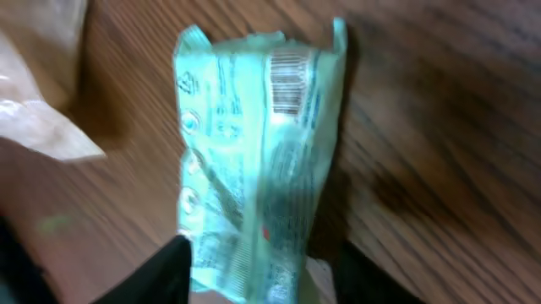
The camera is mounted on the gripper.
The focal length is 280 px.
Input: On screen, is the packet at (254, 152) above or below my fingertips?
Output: above
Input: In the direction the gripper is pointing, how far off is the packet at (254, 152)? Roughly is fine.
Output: 2 centimetres
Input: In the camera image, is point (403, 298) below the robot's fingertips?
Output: yes
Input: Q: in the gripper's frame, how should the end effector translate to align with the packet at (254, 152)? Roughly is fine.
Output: 0 centimetres to the left and 3 centimetres up
